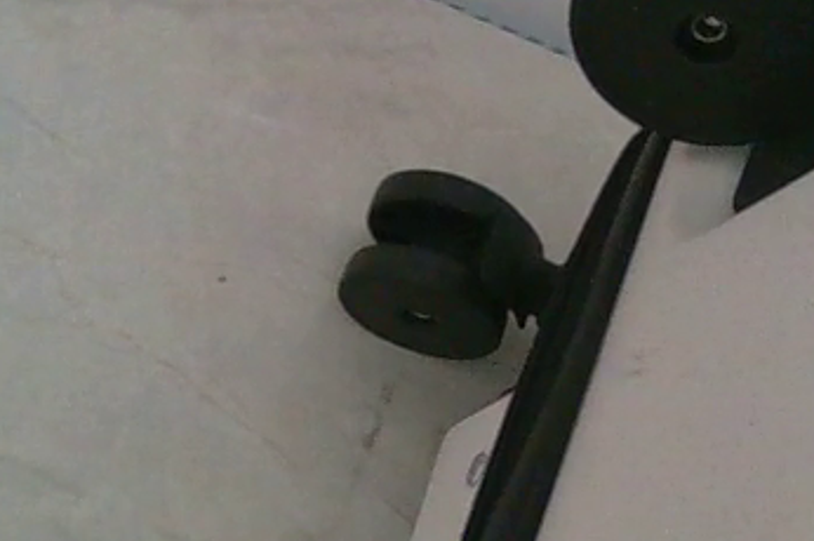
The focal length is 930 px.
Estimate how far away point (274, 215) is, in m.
0.330
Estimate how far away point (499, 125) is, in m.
0.377
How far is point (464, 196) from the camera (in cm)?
28.9
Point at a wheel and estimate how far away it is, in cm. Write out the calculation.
Position in the image: (415, 295)
Opposite edges: (345, 274), (501, 326)
Size in pixels = √((501 - 345)² + (326 - 274)²) = 164 px
Real size ≈ 5.3 cm
Depth = focal length × real size / size in pixels = 930 × 5.3 / 164 = 30.1 cm
